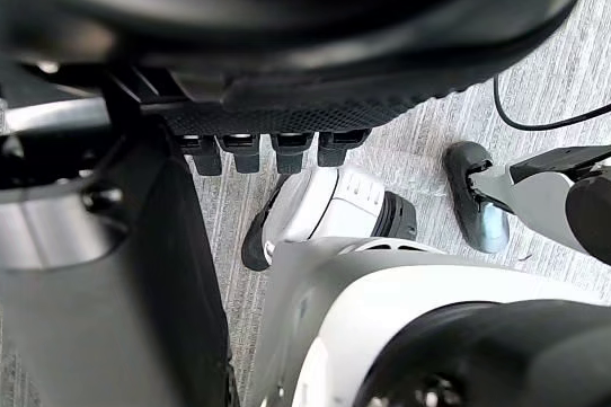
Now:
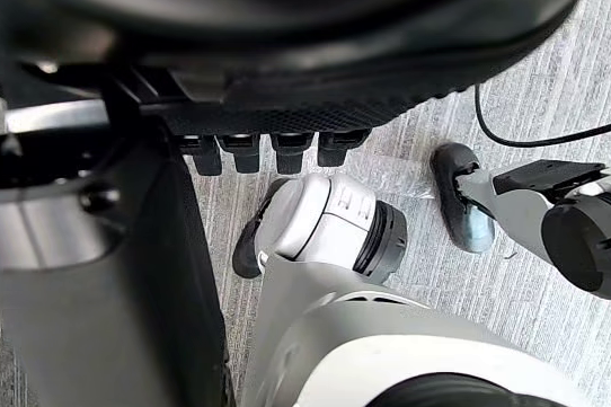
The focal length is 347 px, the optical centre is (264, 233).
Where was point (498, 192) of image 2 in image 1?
[516, 180]
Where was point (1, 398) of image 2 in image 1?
[1, 384]
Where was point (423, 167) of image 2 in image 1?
[437, 164]
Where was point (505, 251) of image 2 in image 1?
[520, 253]
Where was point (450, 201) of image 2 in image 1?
[463, 200]
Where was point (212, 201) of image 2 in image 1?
[223, 191]
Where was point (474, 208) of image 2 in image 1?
[488, 205]
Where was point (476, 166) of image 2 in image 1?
[489, 163]
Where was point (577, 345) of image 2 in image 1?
hidden
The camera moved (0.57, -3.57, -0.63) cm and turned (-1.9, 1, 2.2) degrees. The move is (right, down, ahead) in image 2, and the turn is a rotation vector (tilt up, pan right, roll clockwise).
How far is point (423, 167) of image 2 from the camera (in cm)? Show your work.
Same point in image 1: (437, 164)
Lens distortion: small
Without the rotation = (437, 164) rotated by (1.9, -1, -2.2) degrees = (428, 146)
Shift in y = 146 - 167 = -21 px
Pixels from centre = 146 - 233 = -87 px
Depth = (focal length * move down - pixels from centre * move ahead) / shift = (347 * (-3.57) - (-87) * (-0.63)) / (-21) = (-1238.79 - 54.81) / (-21) = -1293.6 / (-21) = 61.6 cm
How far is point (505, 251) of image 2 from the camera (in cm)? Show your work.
Same point in image 1: (520, 253)
Lens distortion: small
Without the rotation = (520, 253) rotated by (1.9, -1, -2.2) degrees = (511, 232)
Shift in y = 232 - 251 = -19 px
Pixels from centre = 232 - 233 = -1 px
Depth = (focal length * move down - pixels from centre * move ahead) / shift = (347 * (-3.57) - (-1) * (-0.63)) / (-19) = (-1238.79 - 0.63) / (-19) = -1239.42 / (-19) = 65.2 cm
